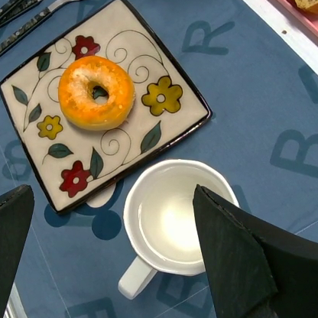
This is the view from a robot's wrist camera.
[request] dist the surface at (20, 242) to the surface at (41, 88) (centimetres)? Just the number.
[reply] 30.8
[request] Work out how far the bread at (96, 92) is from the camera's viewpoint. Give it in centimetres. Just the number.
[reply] 35.9
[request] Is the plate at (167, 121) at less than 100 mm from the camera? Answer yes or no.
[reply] No
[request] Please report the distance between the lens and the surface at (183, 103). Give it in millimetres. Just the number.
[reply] 343
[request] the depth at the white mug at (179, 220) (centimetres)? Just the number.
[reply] 25.2
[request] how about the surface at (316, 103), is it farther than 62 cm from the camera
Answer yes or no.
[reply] No
